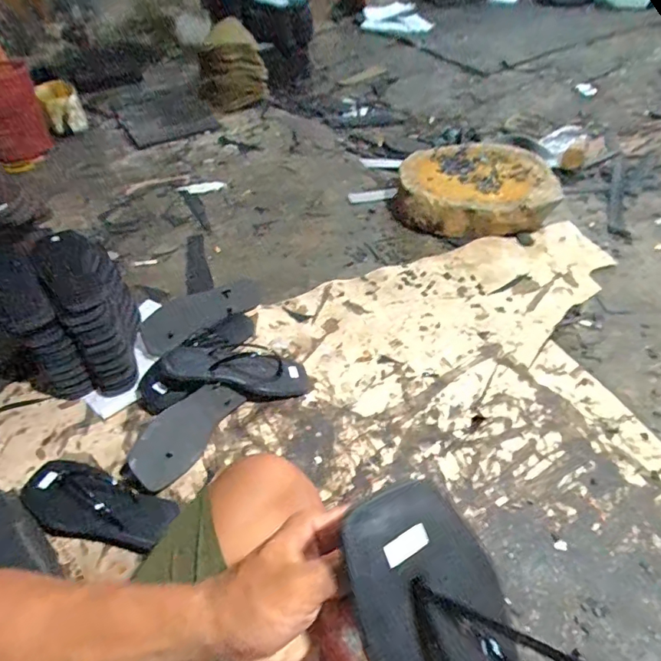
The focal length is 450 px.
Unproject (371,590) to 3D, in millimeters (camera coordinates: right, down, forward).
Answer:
(22, 138, 241)

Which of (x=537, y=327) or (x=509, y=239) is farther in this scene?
(x=509, y=239)

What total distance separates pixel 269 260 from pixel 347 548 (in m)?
0.853

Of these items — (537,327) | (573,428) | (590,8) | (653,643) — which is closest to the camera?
(653,643)

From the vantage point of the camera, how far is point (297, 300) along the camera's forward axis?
0.929 m

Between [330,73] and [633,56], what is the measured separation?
4.137 ft

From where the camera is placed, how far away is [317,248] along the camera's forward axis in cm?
105.8

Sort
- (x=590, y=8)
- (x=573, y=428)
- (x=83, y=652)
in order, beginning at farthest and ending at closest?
(x=590, y=8), (x=573, y=428), (x=83, y=652)

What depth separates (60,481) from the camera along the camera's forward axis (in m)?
0.636

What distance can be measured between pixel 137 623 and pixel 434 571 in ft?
0.596

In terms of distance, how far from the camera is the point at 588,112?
1501mm

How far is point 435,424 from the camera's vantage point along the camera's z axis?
0.713 meters

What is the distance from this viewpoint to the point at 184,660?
273 millimetres

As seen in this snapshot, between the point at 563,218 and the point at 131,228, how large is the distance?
109.7cm

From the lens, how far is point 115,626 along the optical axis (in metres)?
0.279

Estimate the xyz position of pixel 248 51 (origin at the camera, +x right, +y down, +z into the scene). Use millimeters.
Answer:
(-277, -935, 1524)

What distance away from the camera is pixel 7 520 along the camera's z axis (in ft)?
1.982

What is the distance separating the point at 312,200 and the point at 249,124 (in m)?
0.521

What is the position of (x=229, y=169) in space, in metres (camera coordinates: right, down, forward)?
(-0.288, -0.462, 1.300)

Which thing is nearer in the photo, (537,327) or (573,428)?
(573,428)

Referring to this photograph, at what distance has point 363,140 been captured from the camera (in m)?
1.471

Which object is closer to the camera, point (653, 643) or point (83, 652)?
point (83, 652)

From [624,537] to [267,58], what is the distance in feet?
5.424
